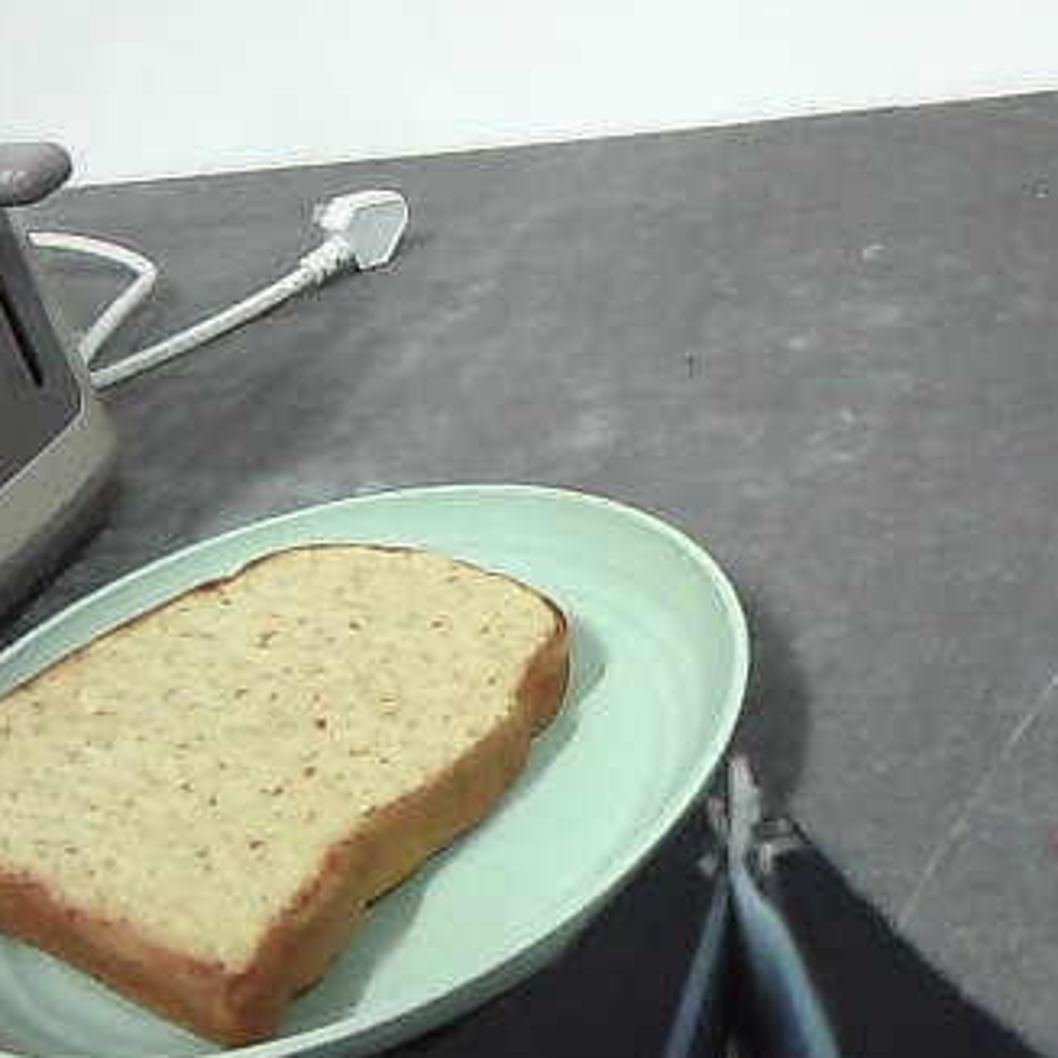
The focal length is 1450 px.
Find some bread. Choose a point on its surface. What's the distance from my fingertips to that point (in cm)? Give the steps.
Where the fingertips would meet: at (736, 836), depth ≈ 13.4 cm
Bread: at (211, 758), depth ≈ 31.4 cm
Forward = object depth − fingertip depth = 31.4 − 13.4 = 18.0 cm
Right of the fingertips ≈ -11.3 cm
Down from the fingertips ≈ 1.8 cm
Total distance = √(forward² + right² + down²) = √(18.0² + (-11.3)² + 1.8²) = 21.3 cm
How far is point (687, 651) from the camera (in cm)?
35.7
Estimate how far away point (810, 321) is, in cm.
53.6
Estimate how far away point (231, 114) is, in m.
0.802
